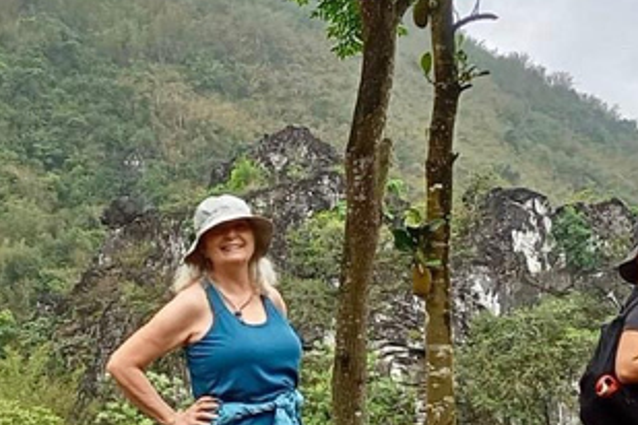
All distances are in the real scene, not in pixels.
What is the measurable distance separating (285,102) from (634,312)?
2936 inches

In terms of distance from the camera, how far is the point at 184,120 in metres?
70.7

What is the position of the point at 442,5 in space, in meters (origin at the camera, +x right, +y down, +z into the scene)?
(0.49, -0.82, 4.27)

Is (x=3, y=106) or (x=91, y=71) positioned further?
(x=91, y=71)

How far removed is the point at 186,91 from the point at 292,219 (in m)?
48.5

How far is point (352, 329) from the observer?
4.29m

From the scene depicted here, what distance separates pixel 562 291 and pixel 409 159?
91.1 feet

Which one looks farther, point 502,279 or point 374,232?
point 502,279

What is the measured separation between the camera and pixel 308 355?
48.2ft

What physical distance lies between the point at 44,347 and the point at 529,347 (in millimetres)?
9589

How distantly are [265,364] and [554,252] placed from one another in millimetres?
29135

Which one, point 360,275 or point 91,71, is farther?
point 91,71

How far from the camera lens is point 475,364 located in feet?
70.4

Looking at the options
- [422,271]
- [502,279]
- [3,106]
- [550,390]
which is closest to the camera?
[422,271]

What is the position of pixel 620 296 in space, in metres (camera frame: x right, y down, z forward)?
(7.52, 2.08, 27.48)

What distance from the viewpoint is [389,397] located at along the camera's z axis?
44.5ft

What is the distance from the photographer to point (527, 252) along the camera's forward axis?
102 feet

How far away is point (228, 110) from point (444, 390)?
7032 centimetres

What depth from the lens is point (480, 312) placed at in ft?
85.6

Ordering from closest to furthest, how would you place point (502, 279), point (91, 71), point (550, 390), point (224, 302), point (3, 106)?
point (224, 302)
point (550, 390)
point (502, 279)
point (3, 106)
point (91, 71)

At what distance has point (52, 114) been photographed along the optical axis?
216ft

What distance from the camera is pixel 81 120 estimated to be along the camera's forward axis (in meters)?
66.2

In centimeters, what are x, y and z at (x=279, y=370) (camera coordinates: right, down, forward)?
(-11, 44, 304)
